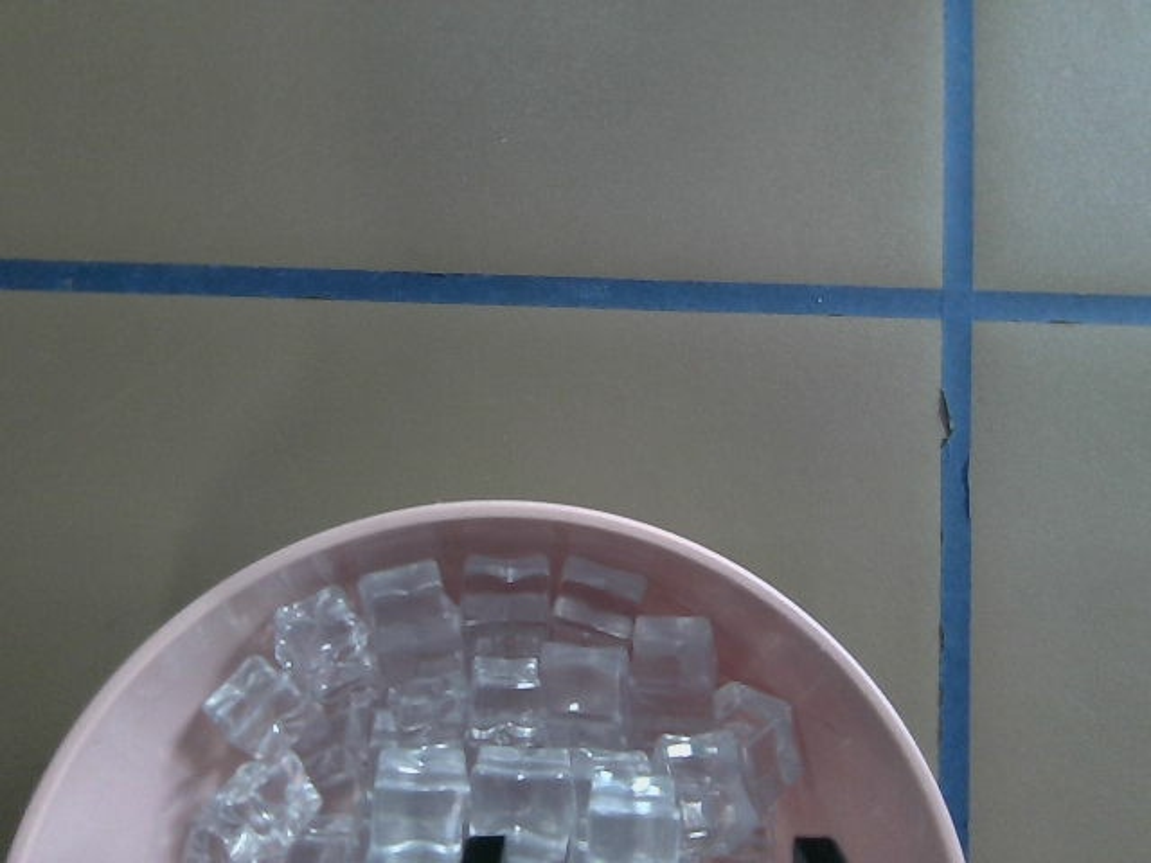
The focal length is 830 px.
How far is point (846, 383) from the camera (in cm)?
27.6
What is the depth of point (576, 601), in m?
0.216
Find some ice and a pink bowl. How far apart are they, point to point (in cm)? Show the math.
Ice: pixel (421, 782), depth ≈ 21.0 cm
Pink bowl: pixel (141, 759), depth ≈ 19.6 cm
Offset across the image ≈ 6.5 cm
Depth offset = 21.0 - 19.6 = 1.4 cm
Total distance = √(offset across the image² + depth offset²) = √(6.5² + 1.4²) = 6.6 cm
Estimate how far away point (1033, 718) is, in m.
0.275
